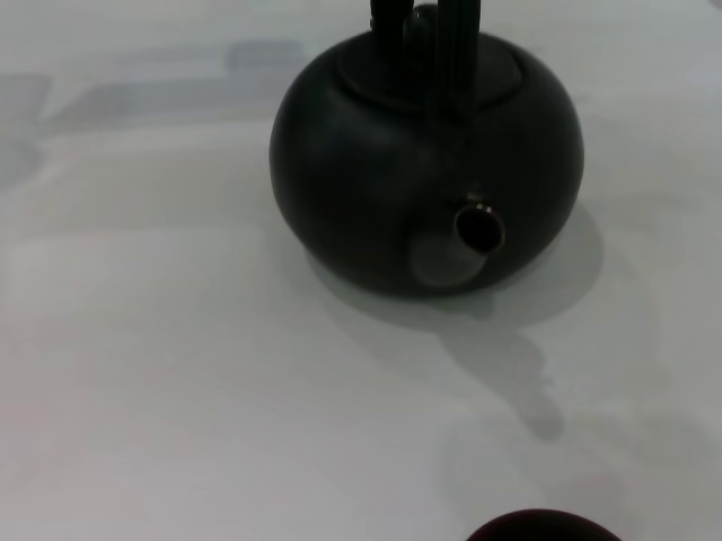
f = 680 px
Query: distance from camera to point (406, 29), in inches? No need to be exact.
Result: The distance between the lens and point (406, 29) is 10in.
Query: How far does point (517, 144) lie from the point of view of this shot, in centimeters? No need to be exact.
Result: The distance between the lens and point (517, 144) is 25cm.
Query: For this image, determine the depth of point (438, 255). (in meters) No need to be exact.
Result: In this image, the depth of point (438, 255) is roughly 0.22m.
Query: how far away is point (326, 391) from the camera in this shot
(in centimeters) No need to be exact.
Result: Relative to the camera, point (326, 391) sits at a depth of 26cm.
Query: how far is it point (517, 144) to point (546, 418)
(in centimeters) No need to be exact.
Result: A string stretched from point (517, 144) to point (546, 418) would measure 10cm.
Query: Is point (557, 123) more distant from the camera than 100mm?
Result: yes
